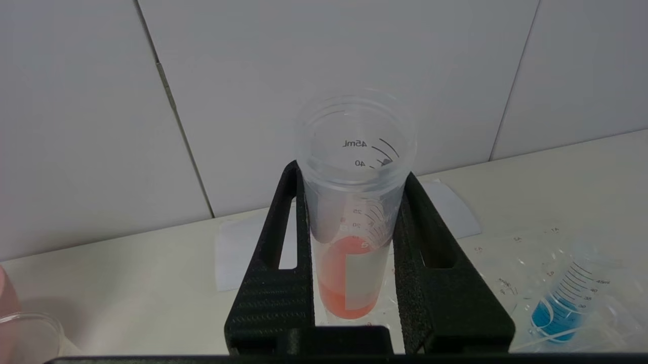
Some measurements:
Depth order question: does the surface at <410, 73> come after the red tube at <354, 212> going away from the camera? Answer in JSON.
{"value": true}

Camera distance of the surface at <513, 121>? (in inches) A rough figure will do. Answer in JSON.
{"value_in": 18}

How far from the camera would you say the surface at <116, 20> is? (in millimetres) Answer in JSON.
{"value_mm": 274}

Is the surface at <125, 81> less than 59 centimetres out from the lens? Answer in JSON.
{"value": true}

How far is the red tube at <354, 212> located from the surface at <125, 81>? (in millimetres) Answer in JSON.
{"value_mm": 300}

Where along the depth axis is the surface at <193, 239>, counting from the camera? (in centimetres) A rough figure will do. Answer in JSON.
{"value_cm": 40}

